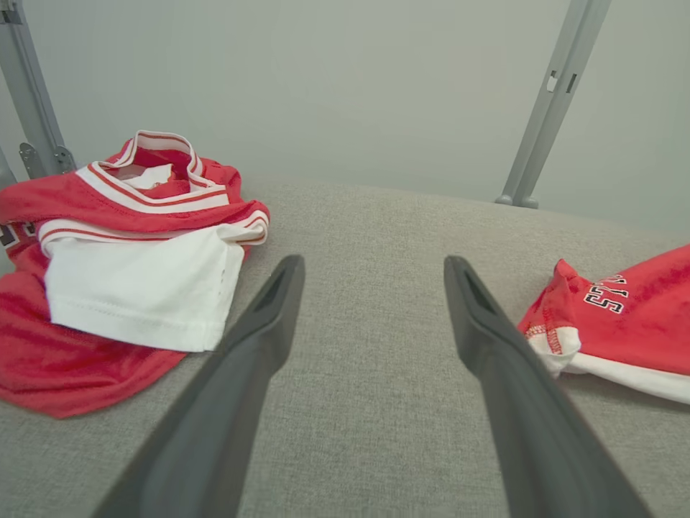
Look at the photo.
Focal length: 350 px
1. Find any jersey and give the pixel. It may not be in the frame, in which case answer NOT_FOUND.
(x=118, y=266)
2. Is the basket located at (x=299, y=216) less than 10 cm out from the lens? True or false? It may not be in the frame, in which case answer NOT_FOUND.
NOT_FOUND
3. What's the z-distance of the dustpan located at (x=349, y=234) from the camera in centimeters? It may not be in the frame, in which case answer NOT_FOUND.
NOT_FOUND
